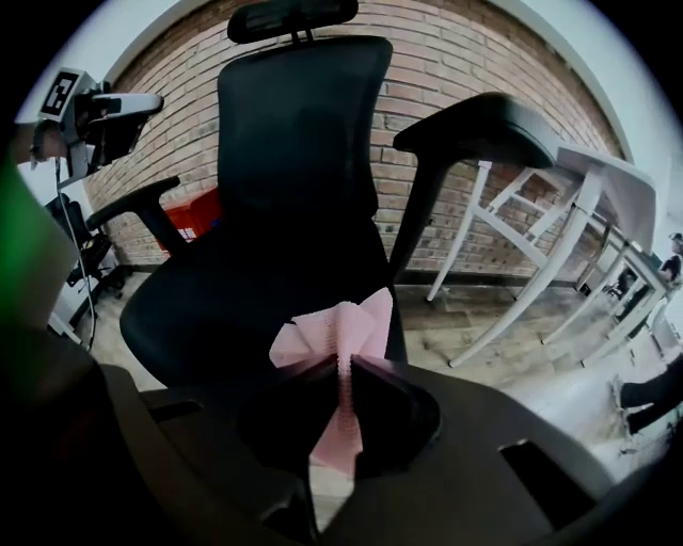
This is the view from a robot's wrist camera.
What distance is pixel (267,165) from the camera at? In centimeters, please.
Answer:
36.8 cm.
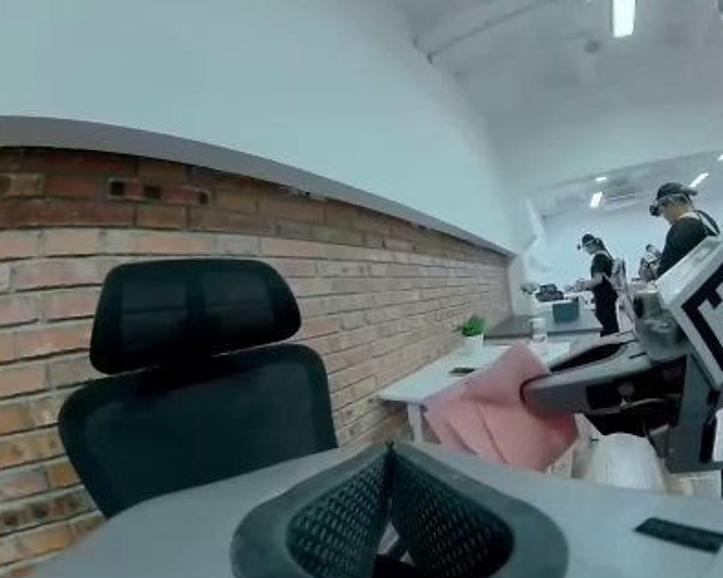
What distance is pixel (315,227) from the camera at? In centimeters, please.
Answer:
87.9 cm.
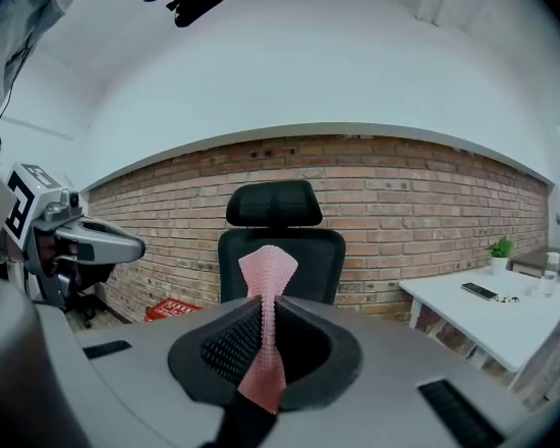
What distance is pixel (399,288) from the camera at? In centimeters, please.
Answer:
62.7 cm.
